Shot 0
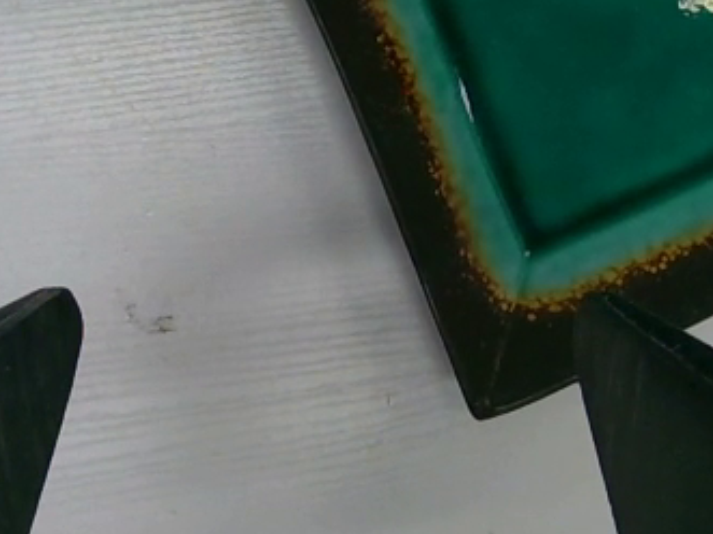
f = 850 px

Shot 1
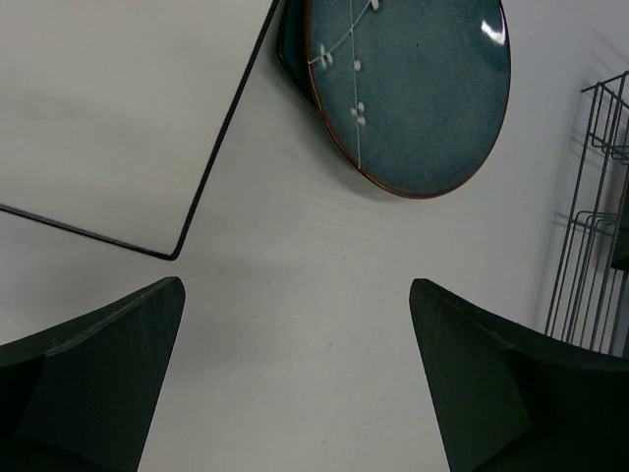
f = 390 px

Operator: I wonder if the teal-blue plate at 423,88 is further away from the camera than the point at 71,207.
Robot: yes
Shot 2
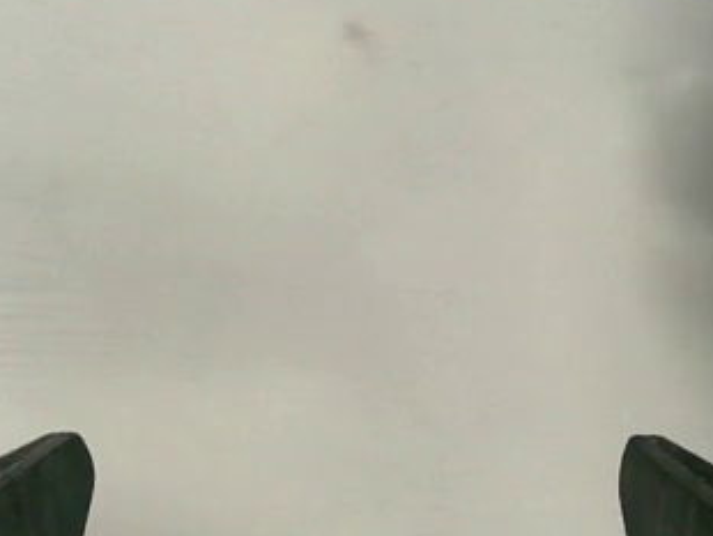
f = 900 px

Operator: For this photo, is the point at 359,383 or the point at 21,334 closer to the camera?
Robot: the point at 21,334
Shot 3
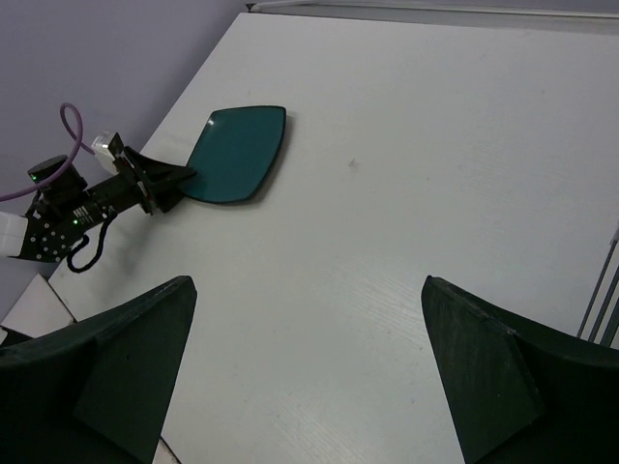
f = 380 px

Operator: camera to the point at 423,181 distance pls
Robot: 18.5 inches
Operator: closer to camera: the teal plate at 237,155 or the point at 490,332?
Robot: the point at 490,332
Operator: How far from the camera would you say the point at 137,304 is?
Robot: 4.3 inches
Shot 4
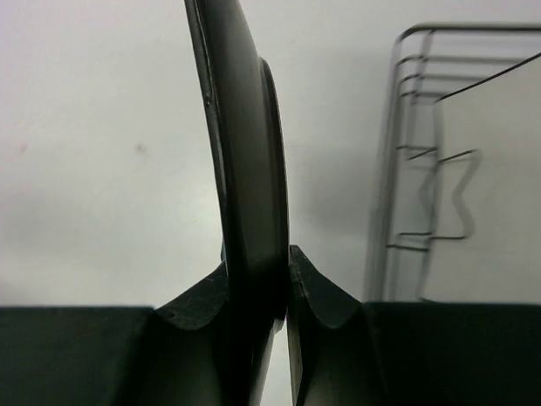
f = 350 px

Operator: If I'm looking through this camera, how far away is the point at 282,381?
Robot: 15.4 inches
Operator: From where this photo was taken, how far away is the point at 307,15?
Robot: 17.3 inches
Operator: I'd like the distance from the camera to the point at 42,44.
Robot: 20.3 inches
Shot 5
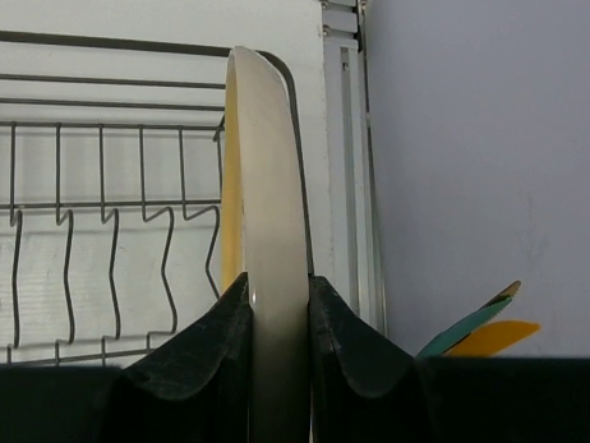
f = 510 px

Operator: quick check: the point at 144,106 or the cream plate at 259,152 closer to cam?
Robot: the cream plate at 259,152
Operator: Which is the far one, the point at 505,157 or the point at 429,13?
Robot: the point at 429,13
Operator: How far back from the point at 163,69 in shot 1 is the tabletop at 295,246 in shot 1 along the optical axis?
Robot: 2.6 inches
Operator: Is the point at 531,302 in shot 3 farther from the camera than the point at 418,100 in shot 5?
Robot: no
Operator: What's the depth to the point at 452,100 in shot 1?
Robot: 13.1 inches
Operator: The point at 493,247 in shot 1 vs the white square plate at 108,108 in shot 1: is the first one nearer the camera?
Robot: no
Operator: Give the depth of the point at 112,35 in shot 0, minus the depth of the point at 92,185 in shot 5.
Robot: -4.5 inches
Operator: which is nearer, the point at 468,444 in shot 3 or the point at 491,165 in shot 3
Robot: the point at 468,444 in shot 3
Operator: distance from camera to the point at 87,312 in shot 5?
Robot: 14.5 inches
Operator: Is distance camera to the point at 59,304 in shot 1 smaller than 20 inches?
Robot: yes
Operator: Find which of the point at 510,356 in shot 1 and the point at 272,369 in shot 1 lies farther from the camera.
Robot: the point at 272,369 in shot 1
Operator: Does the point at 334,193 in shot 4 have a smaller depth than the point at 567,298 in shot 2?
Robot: yes
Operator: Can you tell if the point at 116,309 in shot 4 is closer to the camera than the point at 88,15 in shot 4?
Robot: yes
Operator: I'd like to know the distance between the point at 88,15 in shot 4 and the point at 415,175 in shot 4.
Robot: 20.3 inches
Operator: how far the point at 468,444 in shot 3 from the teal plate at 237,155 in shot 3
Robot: 22.2 inches
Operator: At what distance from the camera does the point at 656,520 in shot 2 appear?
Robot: 5.0 inches
